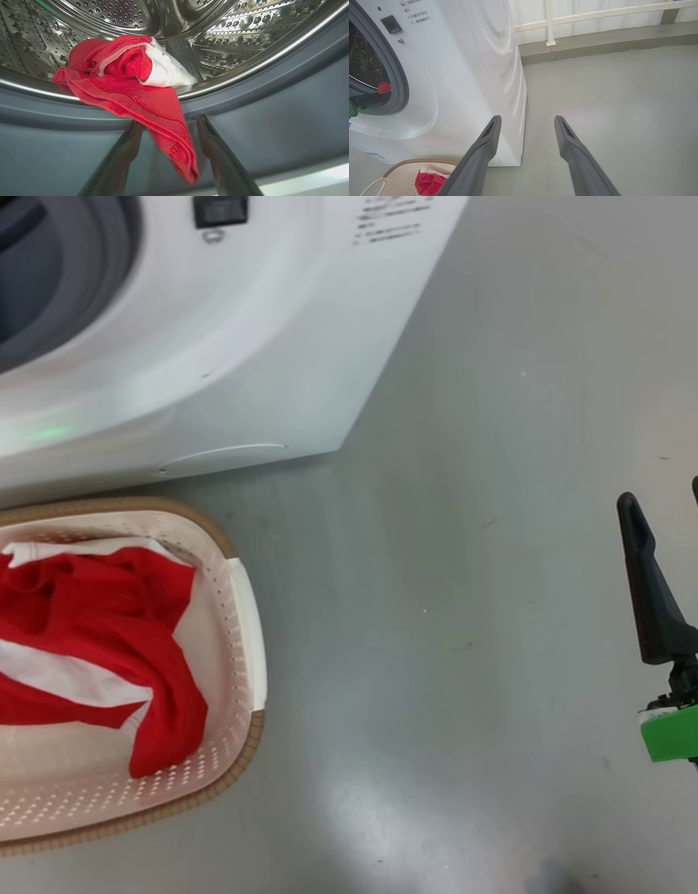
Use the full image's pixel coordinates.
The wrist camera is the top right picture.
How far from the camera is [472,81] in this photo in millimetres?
208

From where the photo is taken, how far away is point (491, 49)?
0.274 metres

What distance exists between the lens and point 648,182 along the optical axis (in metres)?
0.352

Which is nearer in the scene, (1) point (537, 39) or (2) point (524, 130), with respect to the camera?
(2) point (524, 130)

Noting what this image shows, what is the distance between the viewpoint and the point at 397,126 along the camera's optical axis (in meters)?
0.348

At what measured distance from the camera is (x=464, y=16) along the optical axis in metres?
0.186

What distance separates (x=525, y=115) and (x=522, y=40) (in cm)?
75.4

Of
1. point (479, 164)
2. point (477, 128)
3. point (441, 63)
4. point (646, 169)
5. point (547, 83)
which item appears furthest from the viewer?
point (547, 83)

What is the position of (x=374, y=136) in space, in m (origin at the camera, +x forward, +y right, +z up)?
(0.365, -0.425, -0.077)

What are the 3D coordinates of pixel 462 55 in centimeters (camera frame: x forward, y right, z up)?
(18.2, -8.3, 7.3)

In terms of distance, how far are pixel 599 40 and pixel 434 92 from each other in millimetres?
1073

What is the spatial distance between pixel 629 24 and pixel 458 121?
1343 millimetres

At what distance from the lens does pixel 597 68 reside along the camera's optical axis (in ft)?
2.620

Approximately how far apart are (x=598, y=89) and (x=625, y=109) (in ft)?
0.544

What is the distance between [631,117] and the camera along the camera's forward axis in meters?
0.516

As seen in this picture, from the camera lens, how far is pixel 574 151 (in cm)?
7.2

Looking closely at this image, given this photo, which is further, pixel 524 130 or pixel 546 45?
pixel 546 45
